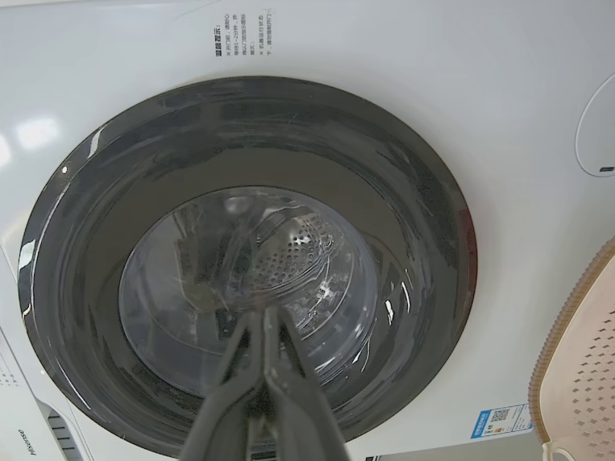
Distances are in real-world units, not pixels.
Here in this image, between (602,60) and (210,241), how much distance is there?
1.364 feet

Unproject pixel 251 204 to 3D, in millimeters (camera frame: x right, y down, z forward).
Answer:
(-59, -27, 422)

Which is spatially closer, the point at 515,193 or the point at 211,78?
the point at 211,78

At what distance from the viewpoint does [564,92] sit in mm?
398

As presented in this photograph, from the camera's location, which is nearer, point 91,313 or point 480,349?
point 91,313

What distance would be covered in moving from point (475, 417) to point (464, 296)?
0.281 meters

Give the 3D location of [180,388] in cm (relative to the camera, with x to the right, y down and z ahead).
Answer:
(-16.3, 20.4, 48.3)

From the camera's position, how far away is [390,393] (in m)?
0.518

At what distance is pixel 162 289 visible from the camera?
443mm

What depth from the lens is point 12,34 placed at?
286mm

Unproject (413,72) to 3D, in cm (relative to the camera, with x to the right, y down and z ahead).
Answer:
(9.1, -13.7, 36.3)

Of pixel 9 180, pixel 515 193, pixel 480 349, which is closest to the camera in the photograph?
pixel 9 180

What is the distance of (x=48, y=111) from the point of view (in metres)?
0.315

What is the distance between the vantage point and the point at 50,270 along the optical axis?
0.348m

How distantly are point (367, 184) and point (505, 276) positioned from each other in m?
0.231

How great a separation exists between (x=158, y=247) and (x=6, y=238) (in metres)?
0.148

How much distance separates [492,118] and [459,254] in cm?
13.6

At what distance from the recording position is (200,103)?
31.4cm

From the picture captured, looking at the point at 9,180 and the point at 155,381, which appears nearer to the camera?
the point at 9,180

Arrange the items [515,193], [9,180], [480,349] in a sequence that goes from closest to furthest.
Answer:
1. [9,180]
2. [515,193]
3. [480,349]

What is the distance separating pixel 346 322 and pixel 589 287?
253 mm

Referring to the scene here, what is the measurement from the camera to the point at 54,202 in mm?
319

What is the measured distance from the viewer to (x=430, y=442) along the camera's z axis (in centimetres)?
63.0
